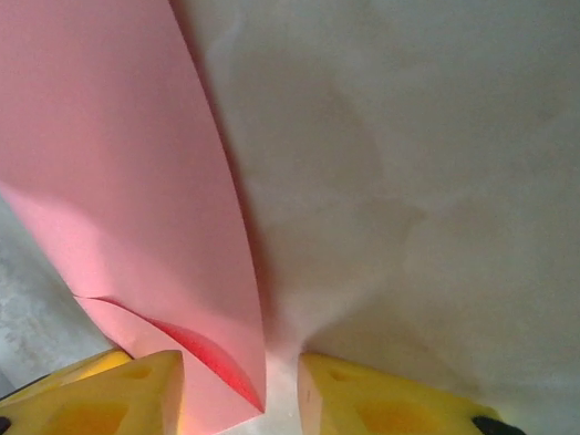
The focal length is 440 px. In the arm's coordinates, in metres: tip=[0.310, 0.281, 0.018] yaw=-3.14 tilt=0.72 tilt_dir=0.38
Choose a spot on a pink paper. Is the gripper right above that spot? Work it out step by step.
Pink paper: pixel (44, 44)
Spot straight below the gripper: (266, 344)
Offset right in the picture ≈ -0.059 m
Offset up in the picture ≈ 0.055 m
Picture right, in the arm's axes = (cos(yaw), sin(yaw)) = (cos(-3.14), sin(-3.14)) = (-1.000, -0.002)
Picture up, in the arm's axes = (-sin(yaw), cos(yaw)) = (0.002, -1.000)
Move = offset right * picture right + offset up * picture up = -0.059 * (-1.000, -0.002) + 0.055 * (0.002, -1.000) = (0.059, -0.055) m
Goal = tip + move = (0.310, 0.281) + (0.059, -0.055) = (0.369, 0.226) m
Length of the move = sqrt(0.059^2 + (-0.055)^2) = 0.081 m
Lined up (within 0.02 m)? 0.081 >= 0.02, so no
